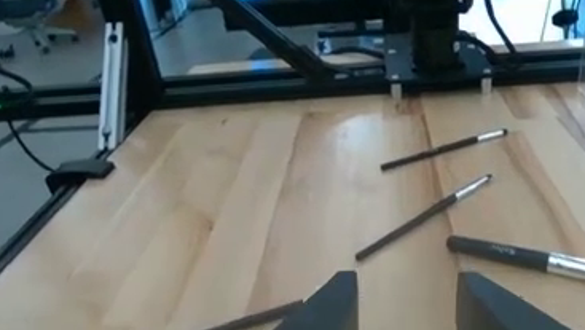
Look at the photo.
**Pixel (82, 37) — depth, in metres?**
Around 4.537 m.

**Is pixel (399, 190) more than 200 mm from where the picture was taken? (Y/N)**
Y

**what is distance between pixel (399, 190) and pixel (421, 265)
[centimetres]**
I get 10.0 cm.

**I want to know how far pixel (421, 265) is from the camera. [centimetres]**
Approximately 34.2 cm.

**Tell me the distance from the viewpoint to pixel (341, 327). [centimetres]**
It's roughly 7.6 cm from the lens.

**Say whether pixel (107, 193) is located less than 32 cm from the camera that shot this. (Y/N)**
N

